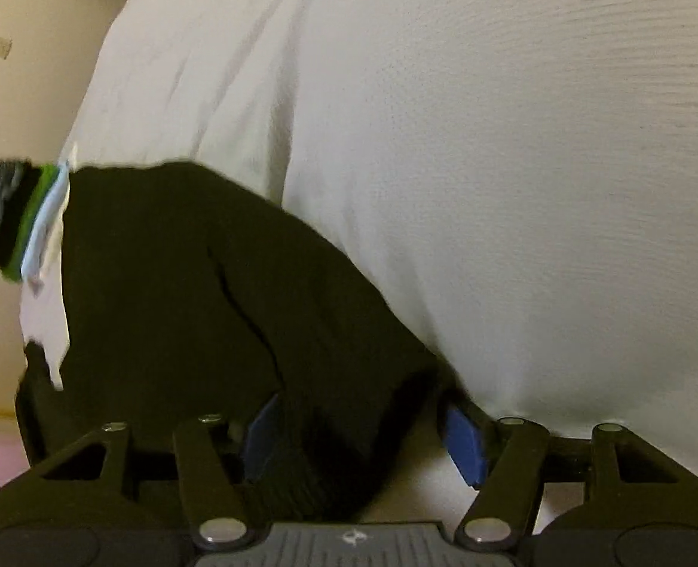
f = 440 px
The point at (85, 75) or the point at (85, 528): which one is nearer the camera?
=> the point at (85, 528)
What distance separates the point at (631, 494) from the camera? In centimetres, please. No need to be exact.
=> 6 centimeters
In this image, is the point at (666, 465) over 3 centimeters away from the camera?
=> yes
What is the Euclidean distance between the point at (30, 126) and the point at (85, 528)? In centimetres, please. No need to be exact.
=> 202 centimeters
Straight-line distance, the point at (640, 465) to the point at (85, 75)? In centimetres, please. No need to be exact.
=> 213 centimeters
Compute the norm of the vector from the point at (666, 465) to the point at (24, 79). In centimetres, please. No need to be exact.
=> 212 centimeters
